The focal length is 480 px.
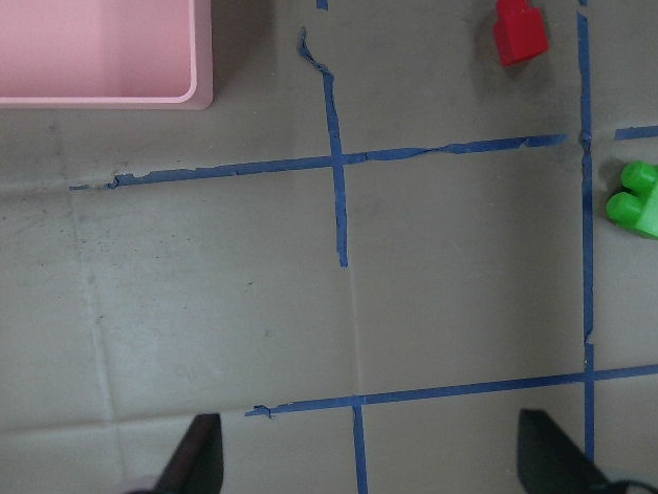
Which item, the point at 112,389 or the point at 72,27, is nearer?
the point at 72,27

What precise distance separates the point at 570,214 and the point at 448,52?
194 millimetres

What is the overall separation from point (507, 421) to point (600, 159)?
277 mm

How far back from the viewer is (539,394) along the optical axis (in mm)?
495

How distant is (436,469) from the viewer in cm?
50.5

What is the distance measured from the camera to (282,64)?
44.2 cm

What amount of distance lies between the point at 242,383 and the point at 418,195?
254mm

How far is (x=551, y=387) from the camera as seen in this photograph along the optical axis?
49.4 cm

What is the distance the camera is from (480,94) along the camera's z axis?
0.449 meters

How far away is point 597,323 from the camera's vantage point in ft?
1.590

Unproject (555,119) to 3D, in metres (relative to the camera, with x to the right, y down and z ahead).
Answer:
(0.215, -0.121, 0.454)

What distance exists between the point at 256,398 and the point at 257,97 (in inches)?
11.54

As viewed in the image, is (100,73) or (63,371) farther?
(63,371)

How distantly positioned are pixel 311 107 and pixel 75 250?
0.857ft

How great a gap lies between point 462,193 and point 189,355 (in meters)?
0.310

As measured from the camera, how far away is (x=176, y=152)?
1.483 feet

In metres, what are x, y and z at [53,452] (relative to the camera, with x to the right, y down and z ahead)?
(-0.279, 0.208, 0.494)

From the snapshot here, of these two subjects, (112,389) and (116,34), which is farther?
(112,389)

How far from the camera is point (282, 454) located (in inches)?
19.64

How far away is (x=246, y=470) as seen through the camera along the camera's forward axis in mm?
501

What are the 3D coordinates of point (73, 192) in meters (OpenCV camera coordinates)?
(-0.239, -0.051, 0.456)
